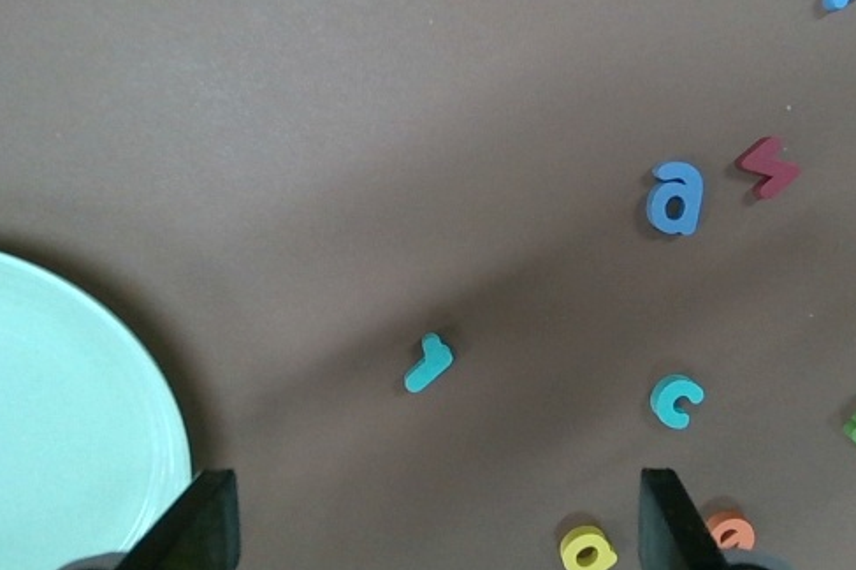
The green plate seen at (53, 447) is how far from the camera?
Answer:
It's roughly 28.6 centimetres from the lens.
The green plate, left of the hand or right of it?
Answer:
I'm going with left.
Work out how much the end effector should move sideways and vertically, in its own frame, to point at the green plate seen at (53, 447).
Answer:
Go 17.2 centimetres to the left and 4.2 centimetres down.
